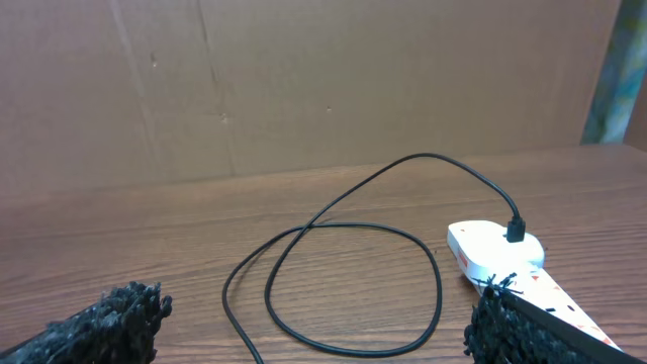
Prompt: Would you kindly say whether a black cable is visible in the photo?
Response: Yes, it is.

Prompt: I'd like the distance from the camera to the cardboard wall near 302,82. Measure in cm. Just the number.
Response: 57.1

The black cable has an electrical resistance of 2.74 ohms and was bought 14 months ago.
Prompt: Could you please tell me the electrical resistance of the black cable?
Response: 2.74 ohms

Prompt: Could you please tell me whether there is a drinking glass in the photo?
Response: No, there isn't.

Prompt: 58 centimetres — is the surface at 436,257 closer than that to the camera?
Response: Yes.

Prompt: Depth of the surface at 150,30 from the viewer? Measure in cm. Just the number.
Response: 53.8

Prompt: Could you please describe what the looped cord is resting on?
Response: The looped cord is resting on a brown wooden-looking surface.

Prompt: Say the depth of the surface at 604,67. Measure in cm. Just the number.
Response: 55.4

